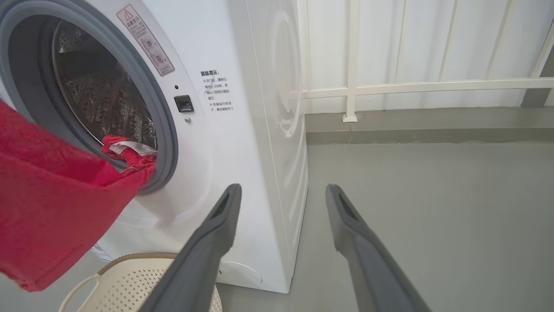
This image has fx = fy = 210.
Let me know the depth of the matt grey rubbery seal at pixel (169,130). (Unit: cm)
29.5 cm.
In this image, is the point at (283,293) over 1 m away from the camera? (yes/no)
No.
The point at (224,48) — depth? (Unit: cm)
20.4 cm.
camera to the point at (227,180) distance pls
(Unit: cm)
29.6 cm.
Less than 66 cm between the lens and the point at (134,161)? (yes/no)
Yes.
